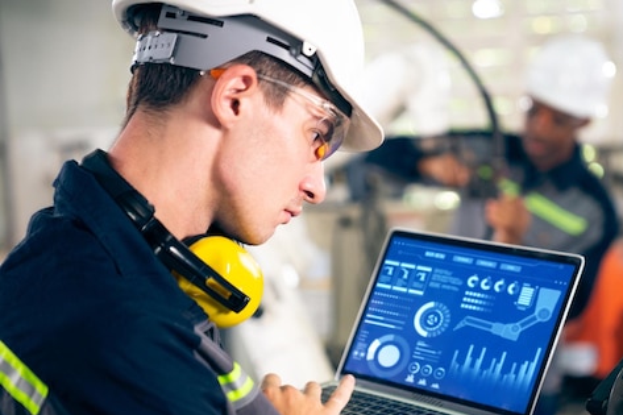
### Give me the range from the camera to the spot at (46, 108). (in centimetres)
Roughly 323.6 centimetres.

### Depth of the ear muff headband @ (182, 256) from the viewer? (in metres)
The depth is 1.463 metres.

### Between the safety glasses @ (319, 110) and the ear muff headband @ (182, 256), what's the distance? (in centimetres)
I'd say 22.2 centimetres.

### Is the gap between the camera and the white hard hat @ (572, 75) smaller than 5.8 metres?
Yes

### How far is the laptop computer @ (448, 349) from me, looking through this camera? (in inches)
Somewhere near 73.1 inches.

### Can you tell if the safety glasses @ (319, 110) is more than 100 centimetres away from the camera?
Yes

